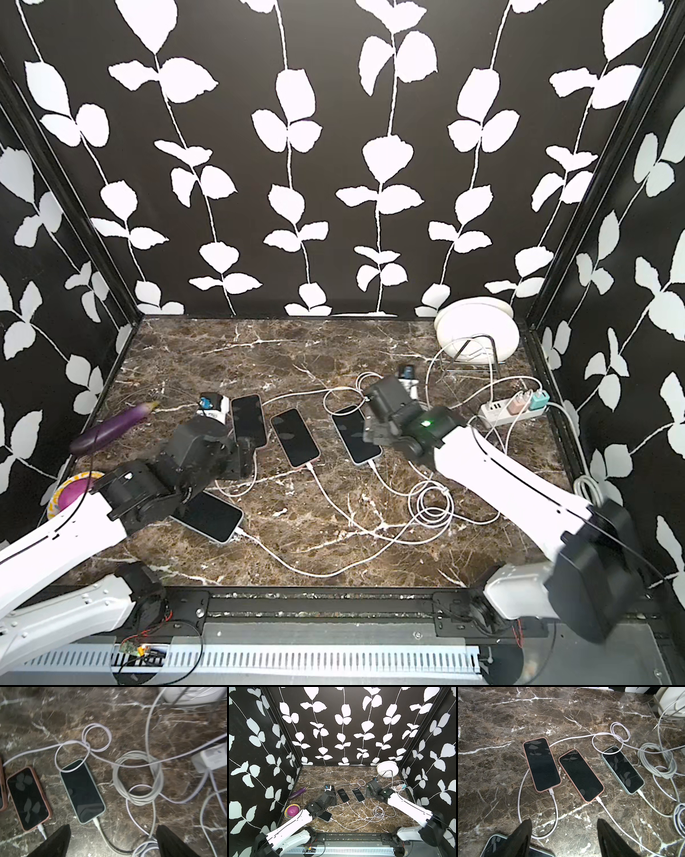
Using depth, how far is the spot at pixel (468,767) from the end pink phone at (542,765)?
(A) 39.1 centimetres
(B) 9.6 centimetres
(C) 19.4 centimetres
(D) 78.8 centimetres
(C) 19.4 centimetres

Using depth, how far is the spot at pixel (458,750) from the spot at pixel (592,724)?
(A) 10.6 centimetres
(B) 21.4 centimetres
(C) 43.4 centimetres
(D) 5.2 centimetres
(C) 43.4 centimetres

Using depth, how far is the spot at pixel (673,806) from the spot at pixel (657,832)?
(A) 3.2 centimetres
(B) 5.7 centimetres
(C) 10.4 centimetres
(C) 10.4 centimetres

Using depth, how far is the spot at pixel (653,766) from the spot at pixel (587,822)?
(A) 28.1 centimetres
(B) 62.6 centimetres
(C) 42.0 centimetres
(A) 28.1 centimetres

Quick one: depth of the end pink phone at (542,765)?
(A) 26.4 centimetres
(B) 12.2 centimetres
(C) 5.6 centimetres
(A) 26.4 centimetres

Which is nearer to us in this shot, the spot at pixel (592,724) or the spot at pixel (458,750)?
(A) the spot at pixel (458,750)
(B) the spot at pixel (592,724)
(A) the spot at pixel (458,750)

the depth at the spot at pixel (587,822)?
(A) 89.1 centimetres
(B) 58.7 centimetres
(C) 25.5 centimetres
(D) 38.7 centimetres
(C) 25.5 centimetres

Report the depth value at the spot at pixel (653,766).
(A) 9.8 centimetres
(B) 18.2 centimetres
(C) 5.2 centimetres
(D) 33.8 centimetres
(D) 33.8 centimetres

